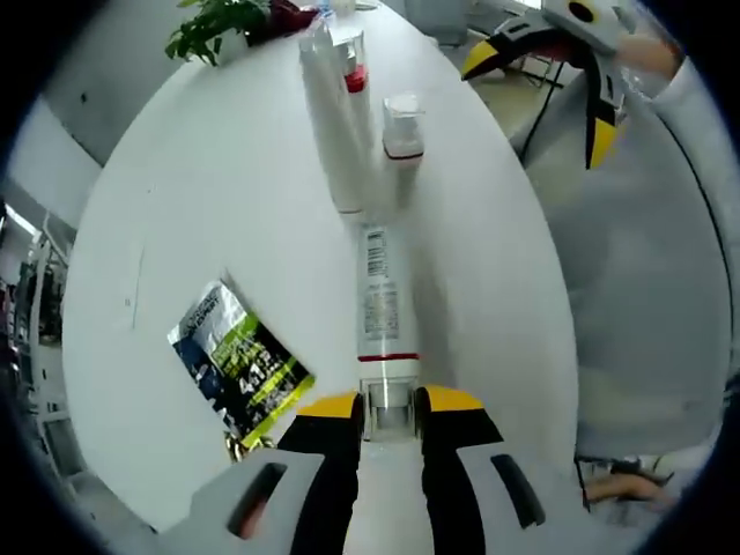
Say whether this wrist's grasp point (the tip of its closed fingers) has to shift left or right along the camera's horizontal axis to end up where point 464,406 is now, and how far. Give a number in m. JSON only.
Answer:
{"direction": "right", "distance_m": 0.037}

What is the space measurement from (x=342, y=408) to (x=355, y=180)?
0.502 ft

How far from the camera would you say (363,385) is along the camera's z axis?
105 millimetres

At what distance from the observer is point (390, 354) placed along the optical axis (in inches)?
4.16

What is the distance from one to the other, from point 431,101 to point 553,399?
16.94 inches

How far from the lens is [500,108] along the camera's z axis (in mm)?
1357

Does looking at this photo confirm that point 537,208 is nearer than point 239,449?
No

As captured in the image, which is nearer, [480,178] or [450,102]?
[480,178]

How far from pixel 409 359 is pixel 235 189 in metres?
0.298

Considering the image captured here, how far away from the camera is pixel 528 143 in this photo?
0.256 m

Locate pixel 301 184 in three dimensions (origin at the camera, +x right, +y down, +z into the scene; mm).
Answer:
(-86, -107, 262)

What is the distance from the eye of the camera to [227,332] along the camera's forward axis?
216mm

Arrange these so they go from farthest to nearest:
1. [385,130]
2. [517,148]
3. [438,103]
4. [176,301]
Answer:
[438,103] → [517,148] → [176,301] → [385,130]

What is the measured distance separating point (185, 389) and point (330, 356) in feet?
0.628

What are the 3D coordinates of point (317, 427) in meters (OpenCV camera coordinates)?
(-0.020, 0.052, 0.072)

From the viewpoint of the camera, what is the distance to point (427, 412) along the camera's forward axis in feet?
0.258

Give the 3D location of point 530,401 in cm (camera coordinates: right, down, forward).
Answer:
(15.4, 12.4, 18.4)

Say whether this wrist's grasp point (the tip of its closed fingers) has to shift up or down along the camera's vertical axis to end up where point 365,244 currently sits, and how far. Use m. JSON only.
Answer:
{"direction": "up", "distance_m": 0.068}

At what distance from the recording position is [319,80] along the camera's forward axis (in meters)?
0.081

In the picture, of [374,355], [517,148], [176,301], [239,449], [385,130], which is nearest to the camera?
[374,355]

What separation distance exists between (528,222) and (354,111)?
0.716 feet

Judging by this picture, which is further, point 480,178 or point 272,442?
point 480,178

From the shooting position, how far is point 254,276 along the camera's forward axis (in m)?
0.233

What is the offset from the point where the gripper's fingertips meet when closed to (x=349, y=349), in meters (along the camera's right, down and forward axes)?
(-0.020, 0.014, 0.085)

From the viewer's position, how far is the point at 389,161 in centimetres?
17.0

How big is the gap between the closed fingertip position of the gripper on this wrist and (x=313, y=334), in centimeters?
10.5

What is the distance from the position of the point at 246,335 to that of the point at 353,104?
227mm
